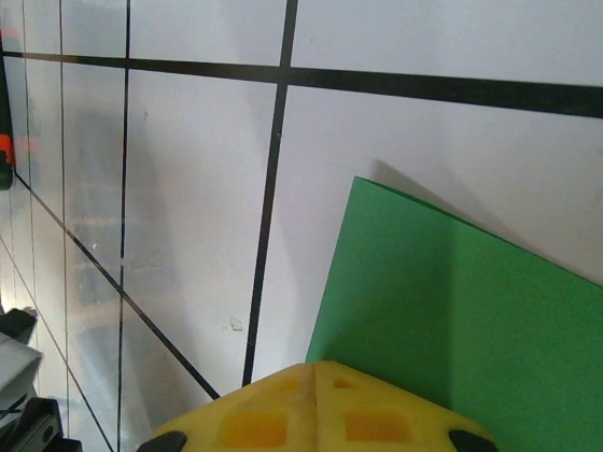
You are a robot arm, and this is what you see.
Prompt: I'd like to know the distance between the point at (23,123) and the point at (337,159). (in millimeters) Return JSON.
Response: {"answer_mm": 343}

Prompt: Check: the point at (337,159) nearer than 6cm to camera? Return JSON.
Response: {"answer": false}

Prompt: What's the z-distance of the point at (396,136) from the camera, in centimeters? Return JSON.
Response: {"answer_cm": 7.8}

